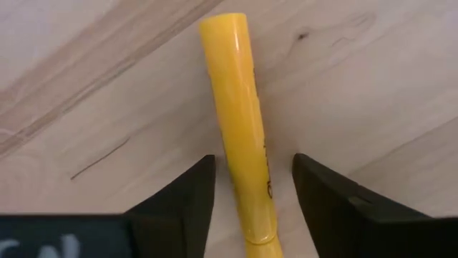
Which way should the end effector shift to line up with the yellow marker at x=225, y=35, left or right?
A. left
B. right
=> A. left
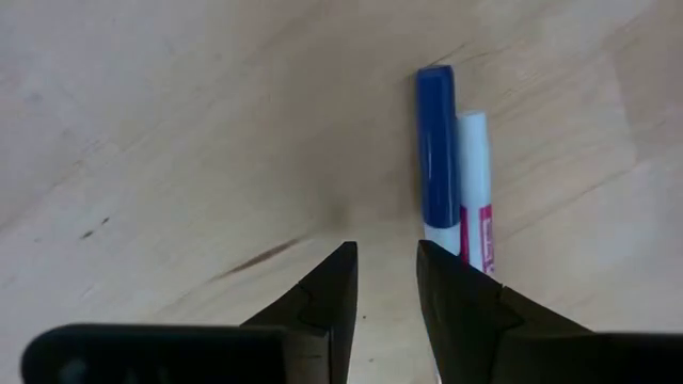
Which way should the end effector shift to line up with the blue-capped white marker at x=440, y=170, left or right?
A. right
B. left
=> A. right
